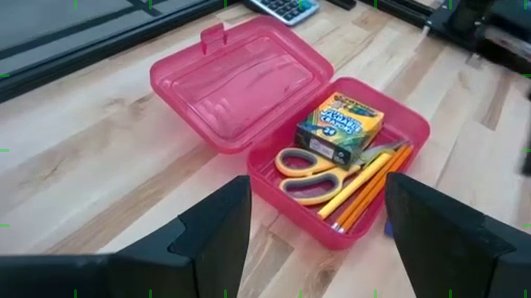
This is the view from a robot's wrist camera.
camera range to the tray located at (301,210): 0.322 meters
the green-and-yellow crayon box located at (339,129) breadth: 0.078 meters
